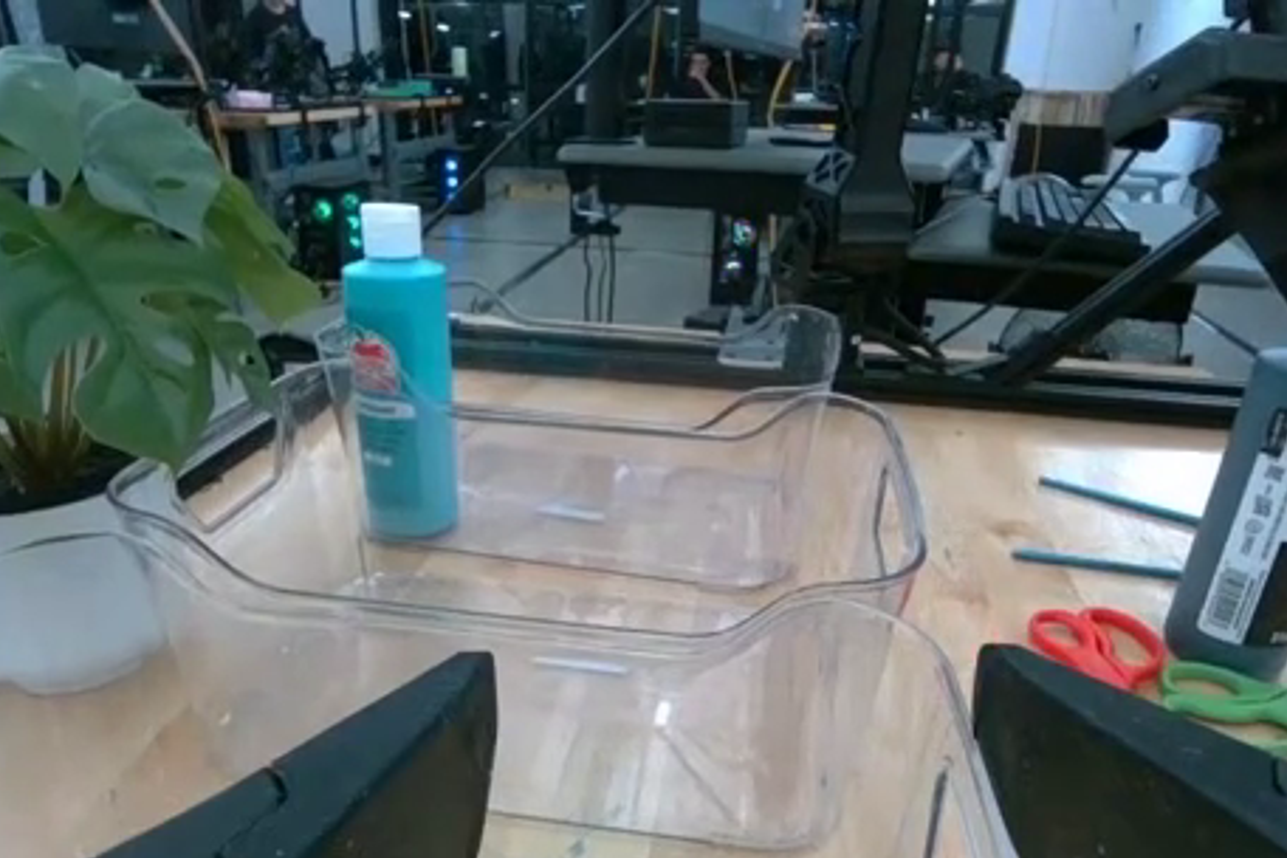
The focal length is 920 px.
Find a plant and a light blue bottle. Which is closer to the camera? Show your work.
Plant: at (46, 309), depth ≈ 25.4 cm
Light blue bottle: at (396, 297), depth ≈ 42.2 cm
Depths: 25.4 < 42.2
Closer to the camera: plant
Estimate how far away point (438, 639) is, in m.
0.269
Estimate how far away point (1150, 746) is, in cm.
7.7
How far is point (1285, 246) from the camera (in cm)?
34.0
